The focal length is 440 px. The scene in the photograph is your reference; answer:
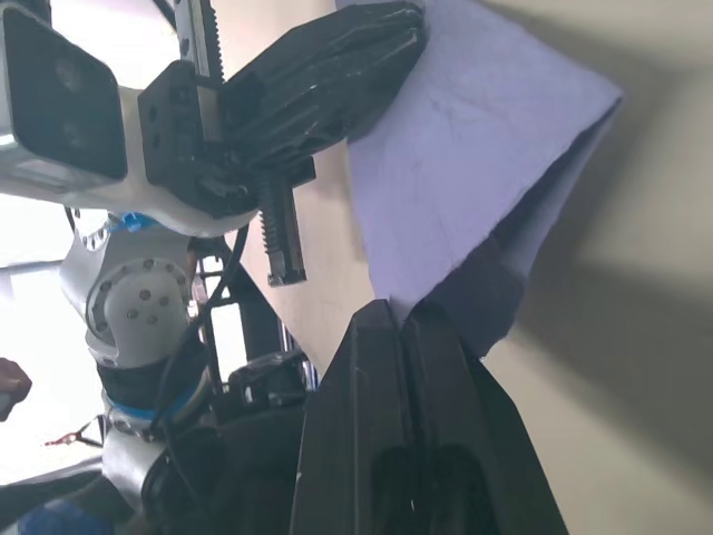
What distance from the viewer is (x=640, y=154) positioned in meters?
0.073

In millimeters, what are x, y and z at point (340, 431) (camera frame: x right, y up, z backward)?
(-2, -24, -61)

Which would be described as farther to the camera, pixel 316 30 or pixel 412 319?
pixel 316 30

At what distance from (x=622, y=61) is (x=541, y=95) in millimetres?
14

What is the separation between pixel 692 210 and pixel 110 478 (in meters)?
0.346

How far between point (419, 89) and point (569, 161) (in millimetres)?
49

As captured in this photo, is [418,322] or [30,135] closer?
[418,322]

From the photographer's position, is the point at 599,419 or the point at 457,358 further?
the point at 599,419

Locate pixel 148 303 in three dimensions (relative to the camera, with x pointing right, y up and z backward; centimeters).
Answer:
(-11.1, -2.1, -23.2)

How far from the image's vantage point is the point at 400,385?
0.067m

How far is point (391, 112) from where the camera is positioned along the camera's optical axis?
4.76 inches

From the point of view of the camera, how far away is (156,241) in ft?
0.739

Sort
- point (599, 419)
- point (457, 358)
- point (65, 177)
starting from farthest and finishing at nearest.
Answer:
point (65, 177), point (599, 419), point (457, 358)

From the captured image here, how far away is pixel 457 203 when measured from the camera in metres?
0.088

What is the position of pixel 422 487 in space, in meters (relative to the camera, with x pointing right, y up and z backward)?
(0.009, -0.031, -0.061)

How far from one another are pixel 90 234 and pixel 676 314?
0.751 feet

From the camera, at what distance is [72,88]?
0.121 meters

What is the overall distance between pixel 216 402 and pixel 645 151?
29.7 cm

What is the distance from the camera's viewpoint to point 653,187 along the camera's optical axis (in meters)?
0.074

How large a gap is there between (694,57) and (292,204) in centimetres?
11.9

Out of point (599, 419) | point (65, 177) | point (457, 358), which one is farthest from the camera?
point (65, 177)

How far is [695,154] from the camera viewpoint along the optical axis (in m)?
0.068

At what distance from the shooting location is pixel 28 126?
108 millimetres
